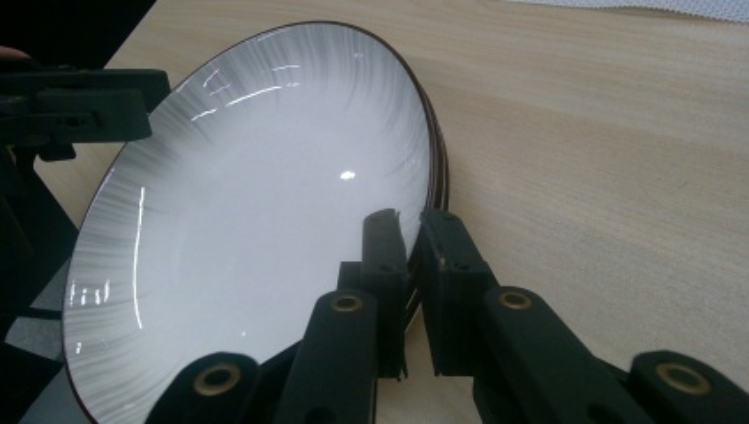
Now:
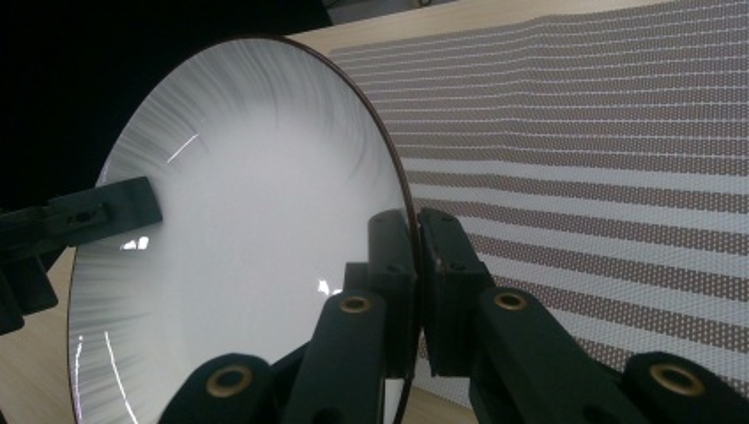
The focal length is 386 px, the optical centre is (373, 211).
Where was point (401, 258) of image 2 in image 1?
on the gripper
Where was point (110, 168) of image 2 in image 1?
moved
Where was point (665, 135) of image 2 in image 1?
out of view
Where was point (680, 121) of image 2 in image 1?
out of view
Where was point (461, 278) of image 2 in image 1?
on the gripper
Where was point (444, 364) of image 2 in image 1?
on the gripper
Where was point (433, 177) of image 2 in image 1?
out of view
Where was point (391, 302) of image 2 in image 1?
on the gripper
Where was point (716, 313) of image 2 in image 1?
out of view
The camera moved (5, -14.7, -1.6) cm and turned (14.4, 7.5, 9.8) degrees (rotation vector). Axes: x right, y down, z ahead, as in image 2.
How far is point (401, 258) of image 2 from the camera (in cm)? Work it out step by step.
Same point in image 1: it moves with the camera, so can't triangulate
Depth by eye: about 8.2 cm
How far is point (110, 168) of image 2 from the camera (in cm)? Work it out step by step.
Same point in image 1: it moved, so can't triangulate
Depth by eye: about 18.8 cm
